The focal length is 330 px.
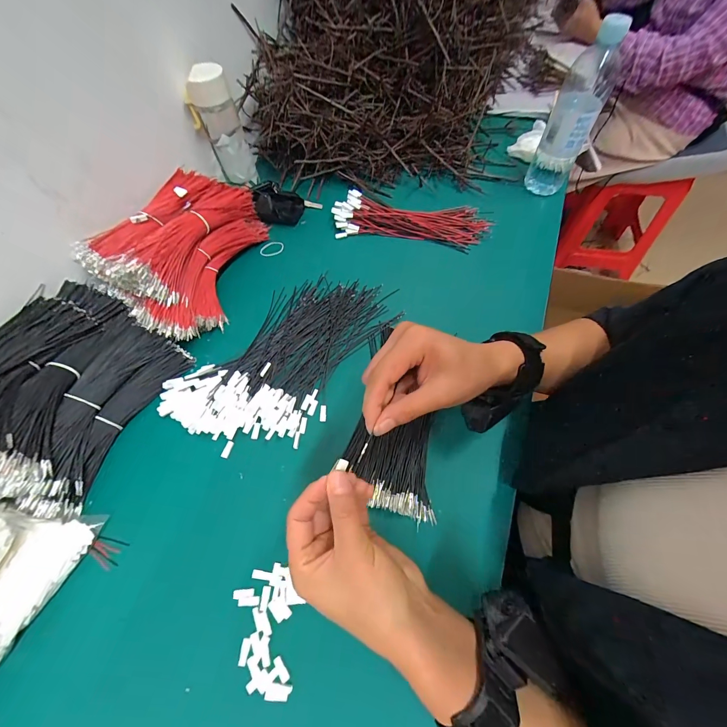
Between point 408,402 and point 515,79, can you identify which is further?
point 515,79

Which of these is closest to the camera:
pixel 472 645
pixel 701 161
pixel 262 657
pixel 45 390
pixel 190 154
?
pixel 472 645

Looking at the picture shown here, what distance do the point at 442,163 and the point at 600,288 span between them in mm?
842

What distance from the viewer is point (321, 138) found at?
57.2 centimetres

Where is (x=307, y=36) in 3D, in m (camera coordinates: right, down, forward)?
(-0.101, -0.594, 0.598)

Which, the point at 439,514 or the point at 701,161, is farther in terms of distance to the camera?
the point at 701,161

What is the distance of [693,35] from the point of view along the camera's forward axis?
31.58 inches

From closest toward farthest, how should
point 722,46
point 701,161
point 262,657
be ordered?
point 262,657
point 722,46
point 701,161

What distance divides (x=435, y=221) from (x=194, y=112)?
0.41 meters

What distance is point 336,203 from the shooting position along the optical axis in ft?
1.90

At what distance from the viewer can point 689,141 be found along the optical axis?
1008 mm

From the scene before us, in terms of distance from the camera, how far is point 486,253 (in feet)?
1.81

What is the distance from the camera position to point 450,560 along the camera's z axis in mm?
332

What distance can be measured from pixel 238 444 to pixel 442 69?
71.4 centimetres

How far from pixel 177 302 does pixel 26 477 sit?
24.4cm

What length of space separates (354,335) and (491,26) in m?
0.73

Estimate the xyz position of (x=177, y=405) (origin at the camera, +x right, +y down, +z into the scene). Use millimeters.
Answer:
(-229, 52, 412)

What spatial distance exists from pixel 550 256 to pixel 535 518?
1.406 ft

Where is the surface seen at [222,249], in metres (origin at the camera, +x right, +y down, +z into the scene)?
(-0.217, -0.176, 0.512)

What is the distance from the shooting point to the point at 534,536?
38.0 cm

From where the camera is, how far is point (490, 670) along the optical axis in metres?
0.22

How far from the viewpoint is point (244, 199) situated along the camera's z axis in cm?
52.7

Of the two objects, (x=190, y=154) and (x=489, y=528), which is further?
(x=190, y=154)
